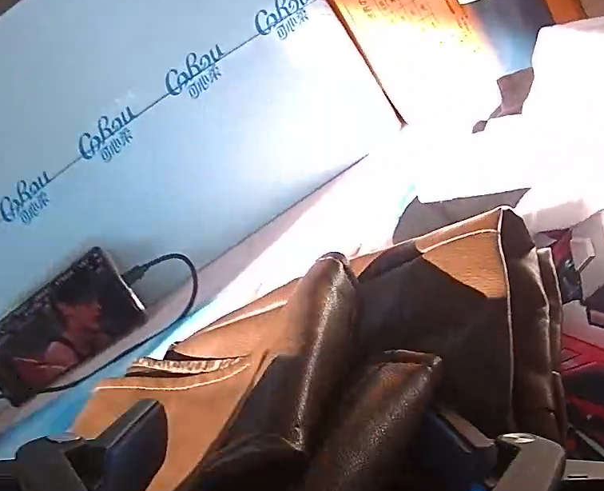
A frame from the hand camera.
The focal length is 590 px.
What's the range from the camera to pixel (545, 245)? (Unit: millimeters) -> Close to 245 mm.
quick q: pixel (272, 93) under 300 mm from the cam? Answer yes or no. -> no
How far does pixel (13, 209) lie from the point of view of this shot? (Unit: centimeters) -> Roughly 45 cm.
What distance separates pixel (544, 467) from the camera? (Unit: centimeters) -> About 8 cm.
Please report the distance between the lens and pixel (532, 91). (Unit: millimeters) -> 367 mm, roughly.
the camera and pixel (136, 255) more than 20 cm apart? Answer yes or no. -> yes
